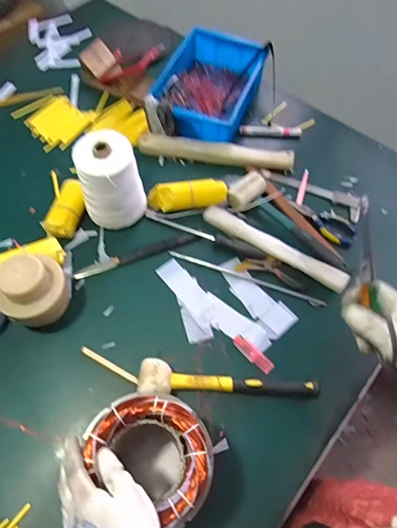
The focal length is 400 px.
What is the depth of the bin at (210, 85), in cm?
95.1
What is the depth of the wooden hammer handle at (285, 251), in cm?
76.1
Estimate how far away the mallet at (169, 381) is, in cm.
64.1
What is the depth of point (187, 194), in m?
0.795
